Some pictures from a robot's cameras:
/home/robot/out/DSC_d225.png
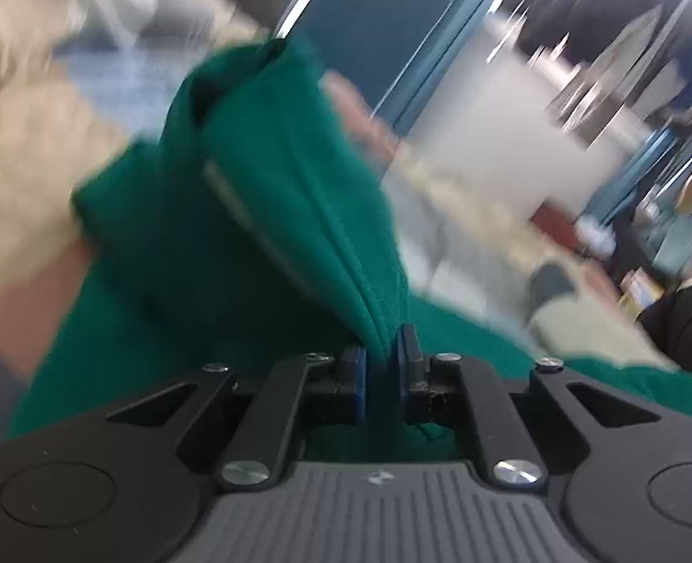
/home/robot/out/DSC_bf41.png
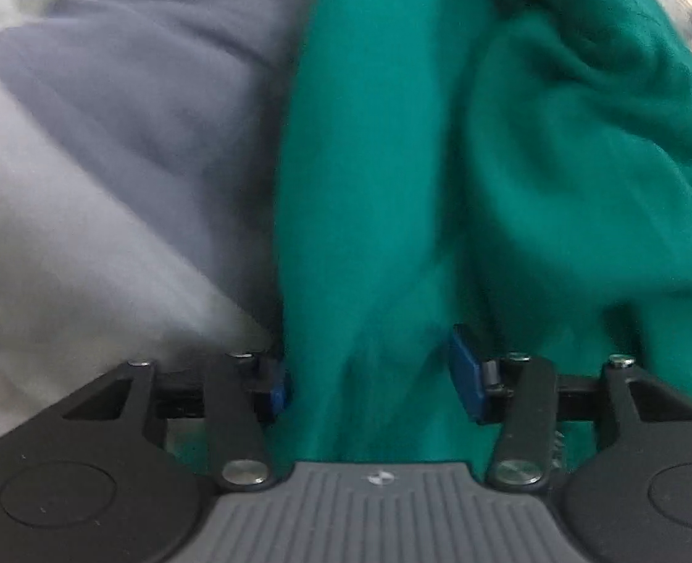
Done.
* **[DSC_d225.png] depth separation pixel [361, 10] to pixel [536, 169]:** 1.2 m
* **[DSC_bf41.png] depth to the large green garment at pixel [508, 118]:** 0.2 m
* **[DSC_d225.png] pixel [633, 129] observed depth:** 2.2 m
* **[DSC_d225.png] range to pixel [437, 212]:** 0.7 m
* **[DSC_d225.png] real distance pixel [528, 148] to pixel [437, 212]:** 2.1 m
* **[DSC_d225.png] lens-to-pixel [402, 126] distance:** 2.4 m
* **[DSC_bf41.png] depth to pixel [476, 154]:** 0.2 m
